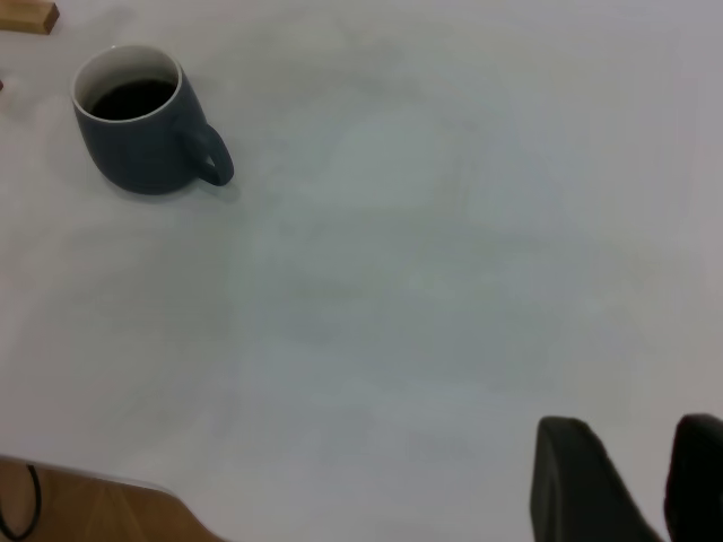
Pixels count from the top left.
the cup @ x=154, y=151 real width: 9.7 centimetres
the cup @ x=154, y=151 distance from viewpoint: 53.8 centimetres
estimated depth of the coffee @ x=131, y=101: 57.3 centimetres
